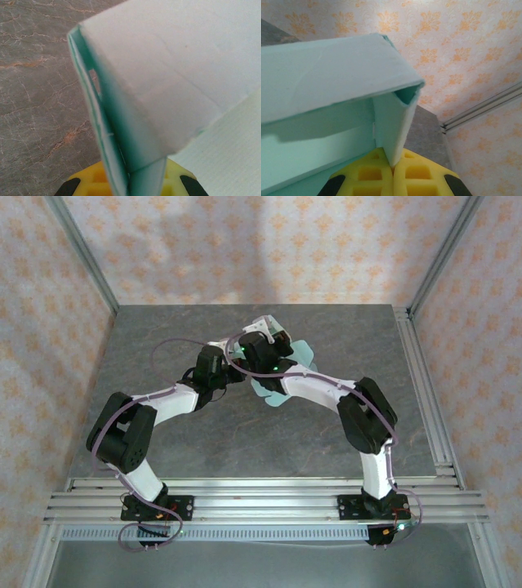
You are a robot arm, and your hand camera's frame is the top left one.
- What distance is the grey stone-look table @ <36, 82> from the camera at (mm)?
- 190 millimetres
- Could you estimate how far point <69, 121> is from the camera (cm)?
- 19.6 centimetres
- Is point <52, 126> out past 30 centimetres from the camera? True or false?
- False
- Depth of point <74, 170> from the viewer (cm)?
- 17.9 centimetres
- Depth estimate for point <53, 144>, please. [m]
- 0.177 metres
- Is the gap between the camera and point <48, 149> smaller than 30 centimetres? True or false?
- True
